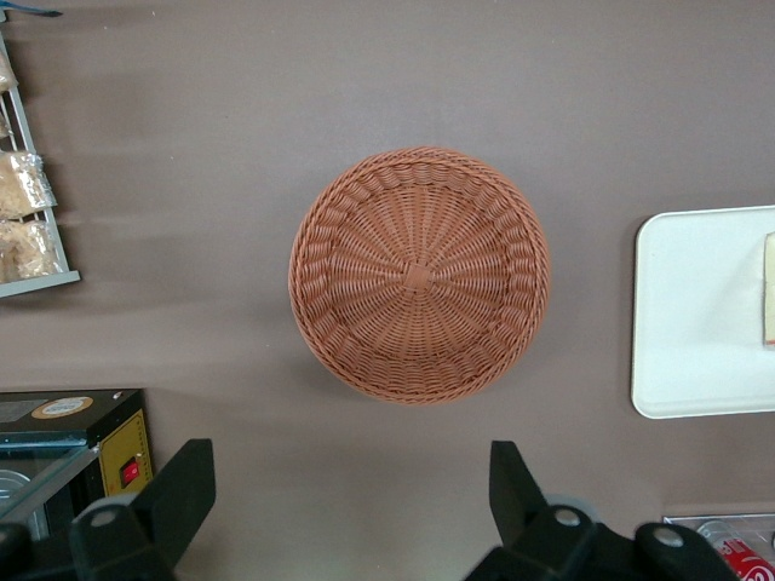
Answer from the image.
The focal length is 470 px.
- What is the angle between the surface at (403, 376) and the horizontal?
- 52 degrees.
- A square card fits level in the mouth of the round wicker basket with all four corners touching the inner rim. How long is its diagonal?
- 10.6 inches.
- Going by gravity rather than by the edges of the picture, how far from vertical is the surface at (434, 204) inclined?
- 87 degrees.
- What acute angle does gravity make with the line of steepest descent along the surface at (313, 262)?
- 35 degrees.
